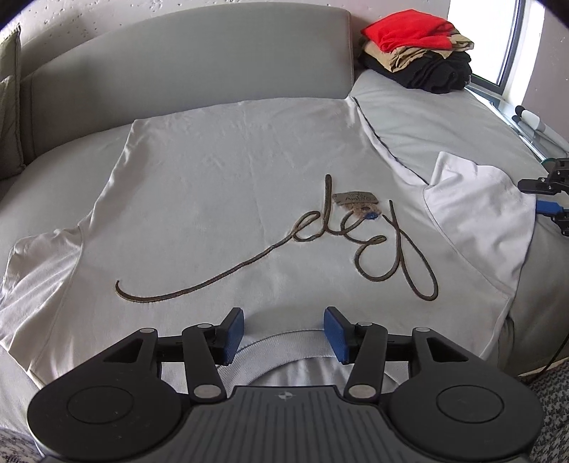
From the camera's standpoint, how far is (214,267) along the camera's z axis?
203 mm

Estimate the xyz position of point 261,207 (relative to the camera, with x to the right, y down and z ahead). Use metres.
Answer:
(-0.025, -0.042, 0.259)

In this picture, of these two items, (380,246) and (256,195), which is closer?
(380,246)

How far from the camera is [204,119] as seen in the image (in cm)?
41.0

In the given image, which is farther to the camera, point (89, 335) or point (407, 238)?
point (407, 238)

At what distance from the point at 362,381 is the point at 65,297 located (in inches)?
9.15

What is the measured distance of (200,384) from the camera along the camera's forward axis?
0.06m

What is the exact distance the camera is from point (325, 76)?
484 millimetres

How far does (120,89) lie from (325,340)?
63.5 centimetres

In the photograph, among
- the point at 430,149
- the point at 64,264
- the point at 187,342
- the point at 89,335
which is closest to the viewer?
the point at 187,342

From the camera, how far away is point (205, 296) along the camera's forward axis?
18.3 centimetres

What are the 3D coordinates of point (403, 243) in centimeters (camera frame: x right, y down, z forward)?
(10.8, -0.5, 22.5)

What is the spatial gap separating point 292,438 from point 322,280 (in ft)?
0.50

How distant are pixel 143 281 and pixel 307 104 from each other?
1.420 ft

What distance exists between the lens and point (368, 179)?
302 mm

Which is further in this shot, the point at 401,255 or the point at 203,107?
the point at 203,107

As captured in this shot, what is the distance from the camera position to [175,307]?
175mm

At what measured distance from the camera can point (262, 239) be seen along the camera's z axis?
227 millimetres

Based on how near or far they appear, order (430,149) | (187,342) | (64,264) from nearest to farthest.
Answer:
(187,342) → (64,264) → (430,149)

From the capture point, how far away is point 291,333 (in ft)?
0.54

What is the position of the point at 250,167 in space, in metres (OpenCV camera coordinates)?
(-0.044, -0.101, 0.312)

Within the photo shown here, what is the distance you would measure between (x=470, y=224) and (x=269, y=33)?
0.53 meters

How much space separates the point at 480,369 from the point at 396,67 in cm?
57.4
